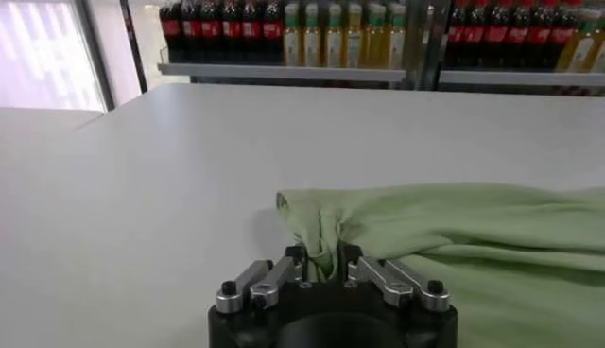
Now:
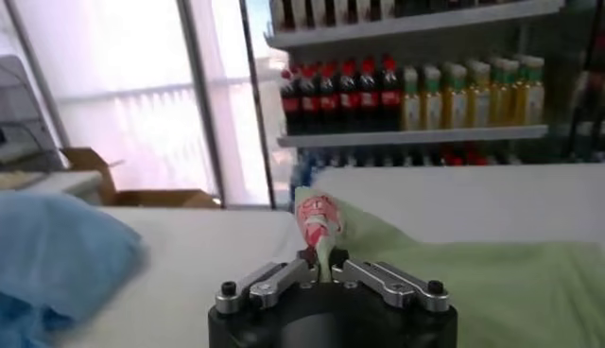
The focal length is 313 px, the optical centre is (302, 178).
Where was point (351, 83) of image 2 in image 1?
[231, 10]
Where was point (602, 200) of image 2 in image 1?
[374, 116]
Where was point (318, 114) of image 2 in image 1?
[199, 41]
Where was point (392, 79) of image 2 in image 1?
[273, 11]
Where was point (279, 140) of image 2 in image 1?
[160, 66]
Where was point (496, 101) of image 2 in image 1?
[366, 44]
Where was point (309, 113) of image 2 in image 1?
[190, 38]
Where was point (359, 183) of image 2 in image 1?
[191, 98]
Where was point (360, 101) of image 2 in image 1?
[242, 31]
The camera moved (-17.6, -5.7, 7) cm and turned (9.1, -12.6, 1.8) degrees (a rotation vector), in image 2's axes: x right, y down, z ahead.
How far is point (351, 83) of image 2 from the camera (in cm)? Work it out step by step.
In image 1: (231, 10)
Lens distortion: small
Corrected for the turn = (231, 10) rotated by (-9.1, 12.6, -1.8) degrees = (299, 74)
Shift in x = 299 − 351 = -52 px
Pixels from centre = 299 − 302 = -3 px
Depth = (focal length × move right − pixels from centre × move ahead) / shift = (313 × (-17.6) − (-3) × 7) / (-52) = (-5508.8 − (-21)) / (-52) = -5487.8 / (-52) = 105.5 cm
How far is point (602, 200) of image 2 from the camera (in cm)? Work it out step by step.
In image 1: (374, 116)
Lens distortion: small
Corrected for the turn = (374, 116) rotated by (-9.1, 12.6, -1.8) degrees = (448, 160)
Shift in x = 448 − 602 = -154 px
Pixels from centre = 448 − 302 = 146 px
Depth = (focal length × move right − pixels from centre × move ahead) / shift = (313 × (-17.6) − 146 × 7) / (-154) = (-5508.8 − 1022) / (-154) = -6530.8 / (-154) = 42.4 cm
